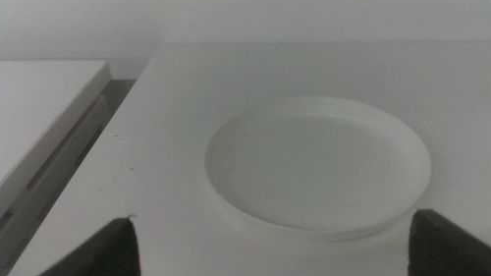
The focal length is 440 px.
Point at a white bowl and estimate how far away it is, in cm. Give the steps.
Location: (318, 168)
Opposite edges: (215, 134), (422, 194)
Span in pixels = √((422 - 215)² + (194 - 134)²) = 216 px
Real span ≈ 18.5 cm
Depth = focal length × real span / span in pixels = 440 × 18.5 / 216 = 37.7 cm
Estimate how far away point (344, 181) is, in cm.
36.6
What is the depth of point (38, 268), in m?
0.31
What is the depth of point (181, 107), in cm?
48.2
